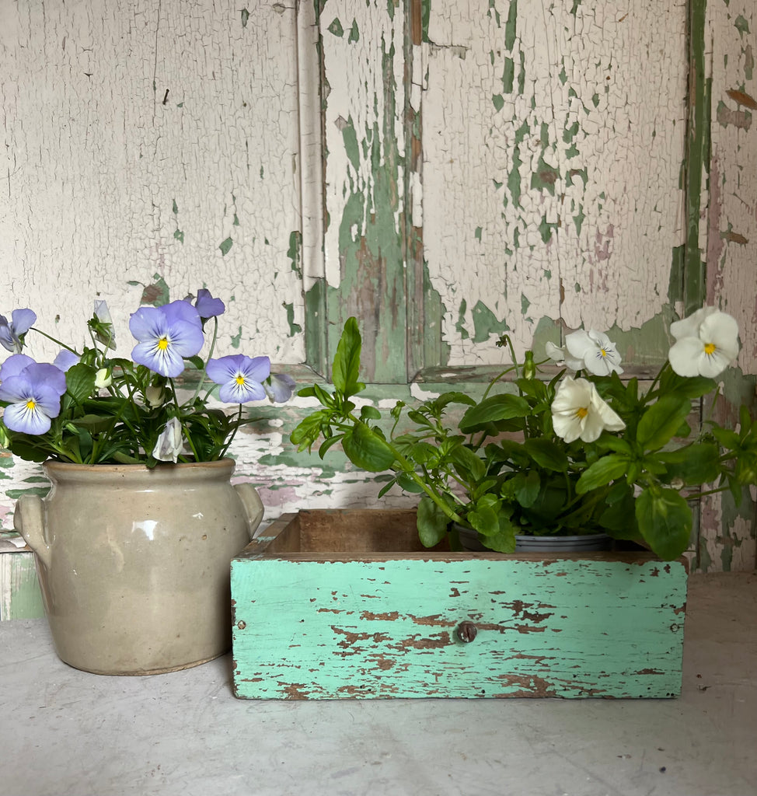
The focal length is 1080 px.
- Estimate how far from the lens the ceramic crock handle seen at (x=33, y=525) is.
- 0.715 meters
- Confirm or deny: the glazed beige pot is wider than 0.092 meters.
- yes
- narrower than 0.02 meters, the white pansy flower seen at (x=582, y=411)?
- no
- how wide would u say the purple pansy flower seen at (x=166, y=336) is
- 0.046 meters
